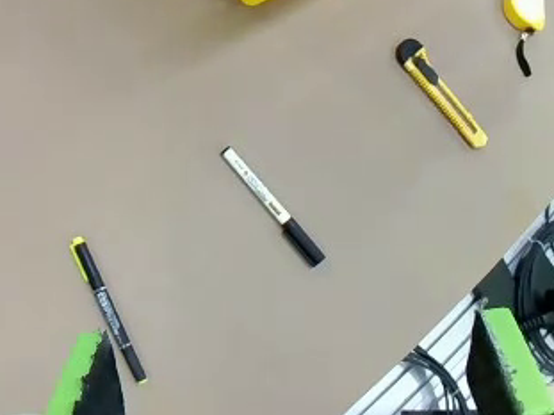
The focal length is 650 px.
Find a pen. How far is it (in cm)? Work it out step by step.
Pixel: (293, 228)
Endpoints: (227, 149), (319, 263)
Size in pixels = √((319 - 227)² + (263 - 149)²) = 146 px
Real size ≈ 13.5 cm
Distance from the camera = focal length · real size / size in pixels = 650 · 13.5 / 146 = 60.1 cm
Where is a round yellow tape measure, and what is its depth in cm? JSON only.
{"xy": [522, 6], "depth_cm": 75.5}
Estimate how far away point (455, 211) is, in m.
0.66
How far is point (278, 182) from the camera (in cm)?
60.7
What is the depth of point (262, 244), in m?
0.58
